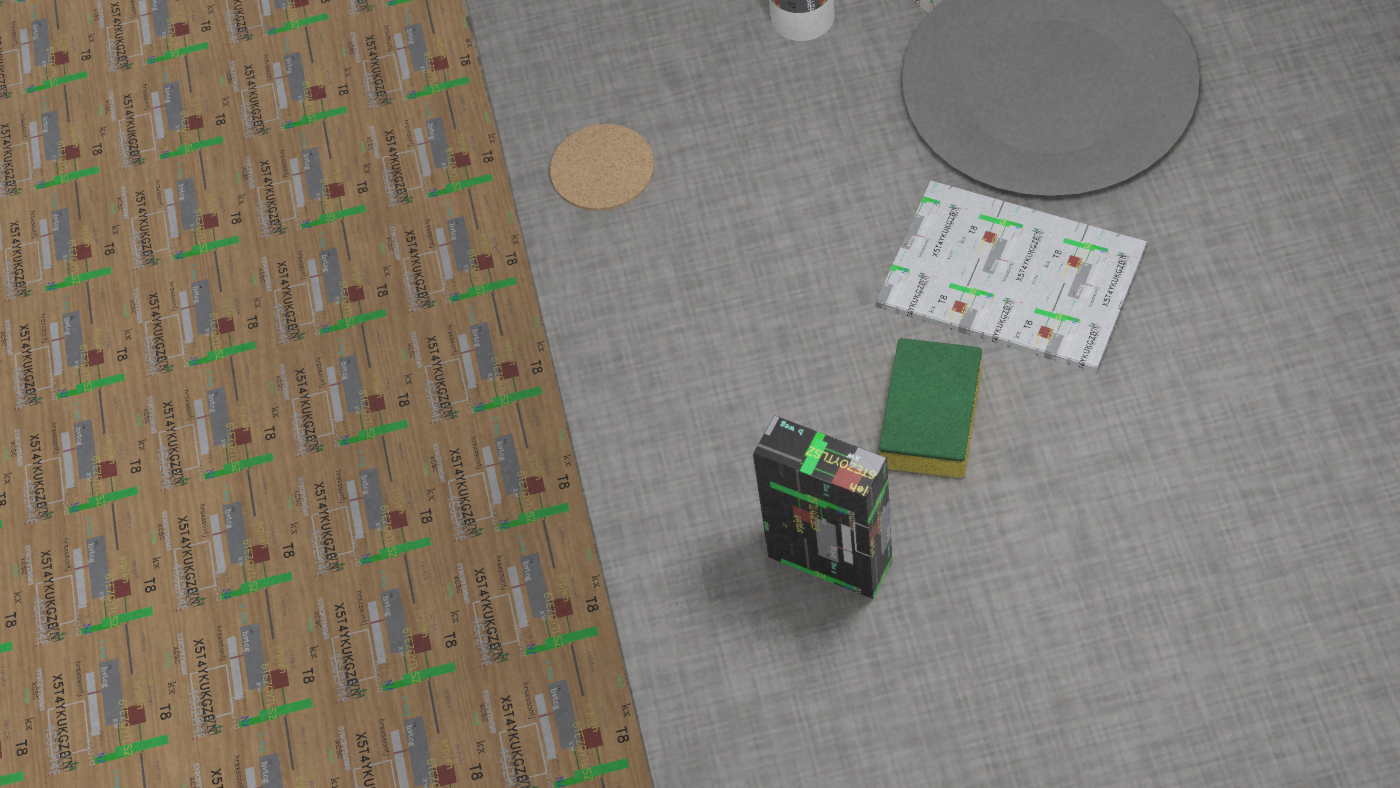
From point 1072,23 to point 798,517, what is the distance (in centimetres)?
61.7

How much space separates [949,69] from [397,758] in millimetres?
1055

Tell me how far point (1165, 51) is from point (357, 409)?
120.8 cm

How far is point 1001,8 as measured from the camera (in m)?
2.193

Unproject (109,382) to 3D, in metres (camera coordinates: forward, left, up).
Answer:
(2.995, 0.748, 0.015)

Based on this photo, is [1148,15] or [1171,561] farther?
[1148,15]

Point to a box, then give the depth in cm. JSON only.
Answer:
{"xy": [824, 506], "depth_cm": 180.3}

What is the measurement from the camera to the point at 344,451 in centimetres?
291.0

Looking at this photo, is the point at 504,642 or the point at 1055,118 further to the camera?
the point at 504,642

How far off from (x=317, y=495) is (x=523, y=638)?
13.03 inches

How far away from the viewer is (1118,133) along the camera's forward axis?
211.2 cm

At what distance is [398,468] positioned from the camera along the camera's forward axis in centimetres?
289.0

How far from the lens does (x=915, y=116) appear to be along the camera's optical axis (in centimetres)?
212.8

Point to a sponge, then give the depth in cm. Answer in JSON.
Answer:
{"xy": [931, 407], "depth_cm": 195.1}

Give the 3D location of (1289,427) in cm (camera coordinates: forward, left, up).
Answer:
(194.9, -48.6, -2.8)

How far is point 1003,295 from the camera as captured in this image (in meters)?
2.030

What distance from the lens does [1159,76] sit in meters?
2.135

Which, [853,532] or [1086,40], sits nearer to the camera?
[853,532]

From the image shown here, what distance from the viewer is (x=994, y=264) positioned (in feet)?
6.716
